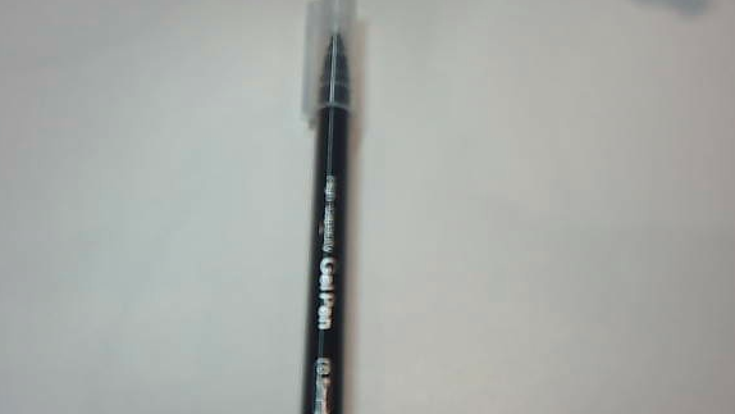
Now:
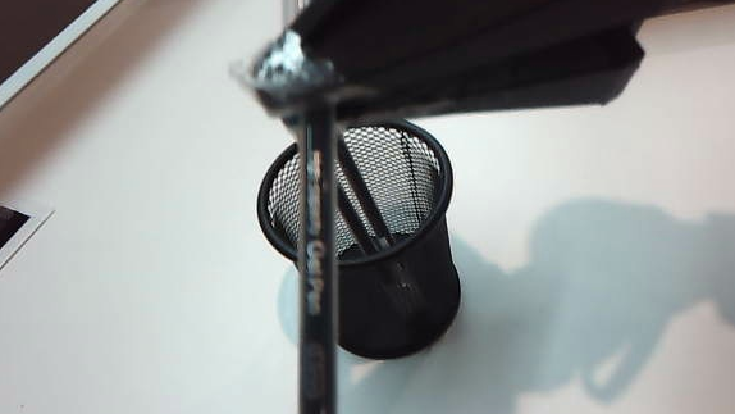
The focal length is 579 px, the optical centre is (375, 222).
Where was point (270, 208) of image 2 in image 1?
out of view
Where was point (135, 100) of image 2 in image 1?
out of view
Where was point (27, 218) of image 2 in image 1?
out of view
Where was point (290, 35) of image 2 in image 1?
moved
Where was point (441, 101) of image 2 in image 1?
moved
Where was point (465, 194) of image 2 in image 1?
out of view
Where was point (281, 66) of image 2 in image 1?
moved
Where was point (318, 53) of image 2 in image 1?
moved
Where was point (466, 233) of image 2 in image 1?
out of view
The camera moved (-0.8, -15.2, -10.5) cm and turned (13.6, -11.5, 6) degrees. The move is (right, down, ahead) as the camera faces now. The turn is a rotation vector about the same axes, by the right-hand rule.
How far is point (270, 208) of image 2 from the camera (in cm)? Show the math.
In image 1: out of view, so can't triangulate
Depth by eye: about 27.3 cm
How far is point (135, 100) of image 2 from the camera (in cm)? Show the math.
In image 1: out of view, so can't triangulate
Depth by eye: about 51.0 cm
